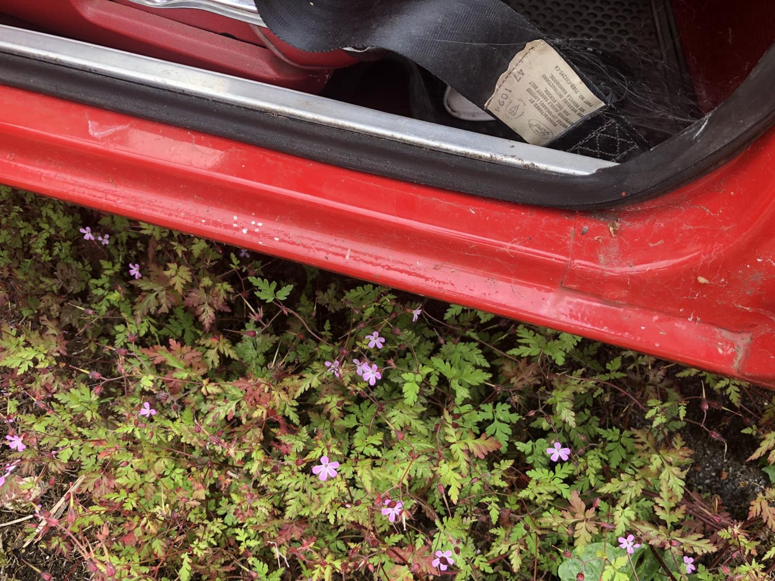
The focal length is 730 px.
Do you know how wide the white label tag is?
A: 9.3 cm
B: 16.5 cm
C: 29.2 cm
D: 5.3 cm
D: 5.3 cm

